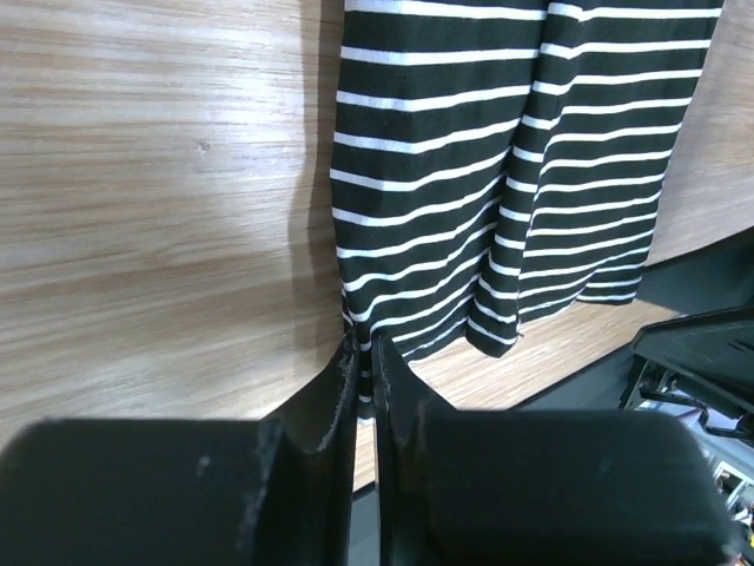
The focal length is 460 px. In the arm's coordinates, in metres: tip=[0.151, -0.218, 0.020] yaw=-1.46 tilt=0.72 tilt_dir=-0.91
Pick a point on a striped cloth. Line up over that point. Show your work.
Striped cloth: at (507, 129)
Where the gripper would land: (347, 326)
Offset right in the picture ≈ 0.050 m
Offset up in the picture ≈ 0.061 m
Picture right, in the arm's axes = (cos(yaw), sin(yaw)) = (cos(-1.46), sin(-1.46)) = (0.111, -0.994)
Picture up, in the arm's axes = (-sin(yaw), cos(yaw)) = (0.994, 0.111)
Move = offset right * picture right + offset up * picture up = 0.050 * (0.111, -0.994) + 0.061 * (0.994, 0.111) = (0.066, -0.043) m
Goal = tip + move = (0.151, -0.218) + (0.066, -0.043) = (0.217, -0.261) m
Distance to move = sqrt(0.066^2 + (-0.043)^2) = 0.079 m
Already lined up (within 0.02 m)? 0.079 >= 0.02, so no
